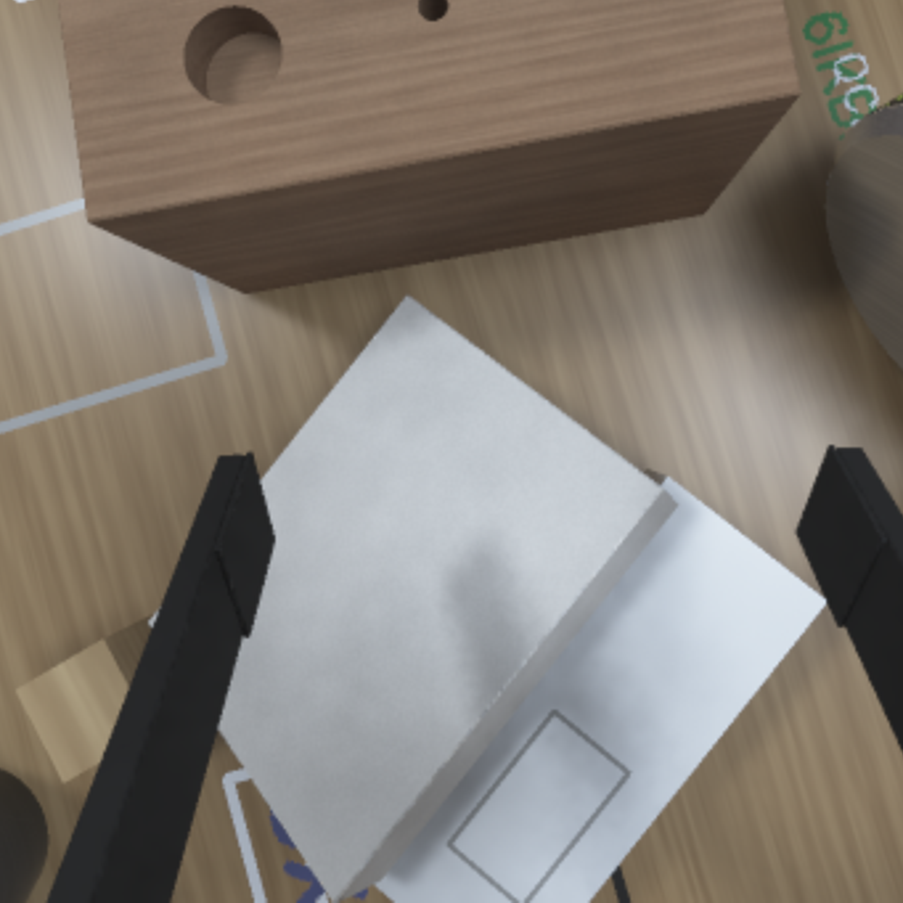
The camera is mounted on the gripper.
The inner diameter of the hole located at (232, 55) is 19 mm.
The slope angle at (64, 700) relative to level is 0°.
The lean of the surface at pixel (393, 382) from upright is 65°.
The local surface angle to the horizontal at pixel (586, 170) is 90°.
